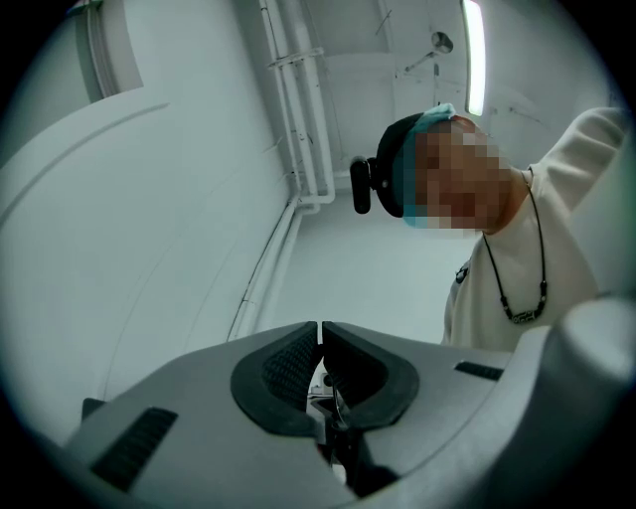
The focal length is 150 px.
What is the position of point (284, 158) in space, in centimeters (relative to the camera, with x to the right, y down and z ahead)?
(-33.6, -94.5, 136.3)

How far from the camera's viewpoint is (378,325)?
0.881 metres

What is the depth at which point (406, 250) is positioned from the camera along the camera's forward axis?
4.141 ft

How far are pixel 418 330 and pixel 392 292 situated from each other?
323mm

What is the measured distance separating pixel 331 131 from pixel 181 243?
80.68 inches

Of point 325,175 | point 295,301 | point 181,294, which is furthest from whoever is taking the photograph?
point 325,175

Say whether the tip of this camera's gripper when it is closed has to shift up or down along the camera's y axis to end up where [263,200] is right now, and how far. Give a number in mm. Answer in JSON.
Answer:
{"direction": "up", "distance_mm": 447}

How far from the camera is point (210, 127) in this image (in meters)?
0.539

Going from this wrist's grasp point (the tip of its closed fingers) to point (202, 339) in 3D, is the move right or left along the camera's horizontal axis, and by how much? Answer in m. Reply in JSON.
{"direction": "left", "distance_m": 0.524}

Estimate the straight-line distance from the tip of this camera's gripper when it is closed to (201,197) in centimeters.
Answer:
76.9

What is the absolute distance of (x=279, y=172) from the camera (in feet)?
4.363

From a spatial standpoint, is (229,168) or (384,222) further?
(384,222)

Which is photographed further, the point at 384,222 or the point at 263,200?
the point at 384,222

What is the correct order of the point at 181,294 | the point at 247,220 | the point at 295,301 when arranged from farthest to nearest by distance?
the point at 295,301 → the point at 247,220 → the point at 181,294

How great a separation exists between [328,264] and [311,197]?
2.449 feet

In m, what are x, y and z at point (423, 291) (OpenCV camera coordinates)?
(0.806, 0.307, 0.984)

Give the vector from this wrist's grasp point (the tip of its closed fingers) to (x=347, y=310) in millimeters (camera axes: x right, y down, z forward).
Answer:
(192, 349, 860)

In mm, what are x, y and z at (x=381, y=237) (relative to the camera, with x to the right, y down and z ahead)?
(619, -142, 1401)

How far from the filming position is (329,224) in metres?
1.604

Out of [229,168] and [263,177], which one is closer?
[229,168]

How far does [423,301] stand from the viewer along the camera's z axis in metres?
0.936

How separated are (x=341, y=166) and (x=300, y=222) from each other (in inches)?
43.50

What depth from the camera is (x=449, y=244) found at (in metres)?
1.242

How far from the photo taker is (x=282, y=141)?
4.044 ft

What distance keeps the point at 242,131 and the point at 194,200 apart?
0.639m

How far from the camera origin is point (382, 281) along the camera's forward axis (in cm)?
108.5

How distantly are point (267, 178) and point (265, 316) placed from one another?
41.38 inches
